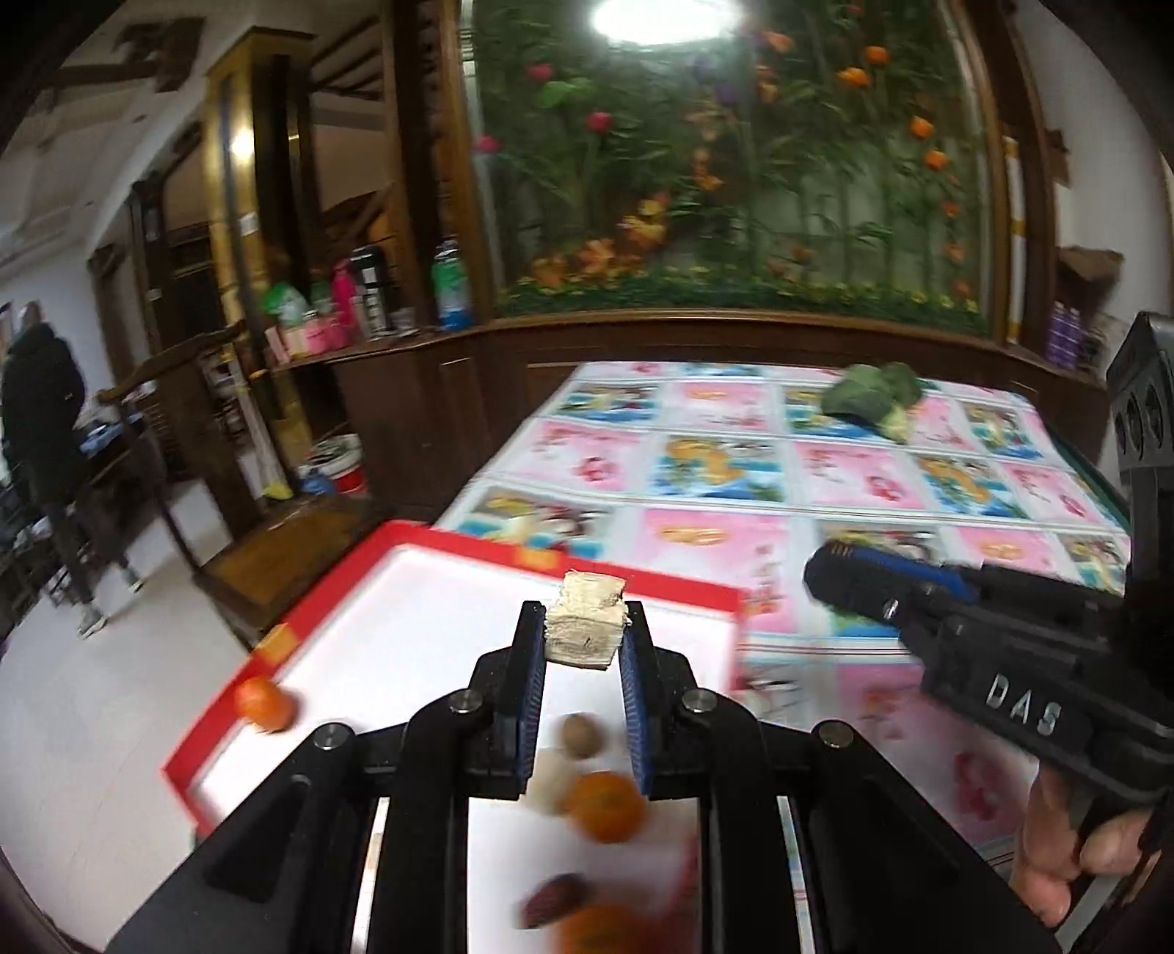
distance camera the brown nut near (x=582, y=734)
1. 18.1 centimeters
2. 25.9 centimeters
3. 37.1 centimeters
Answer: 1. 18.1 centimeters
How wide should I open the fingers to get around the pale beige chunk near (x=588, y=621)?
1. 1.9 centimeters
2. 4.9 centimeters
3. 3.1 centimeters
Answer: 1. 1.9 centimeters
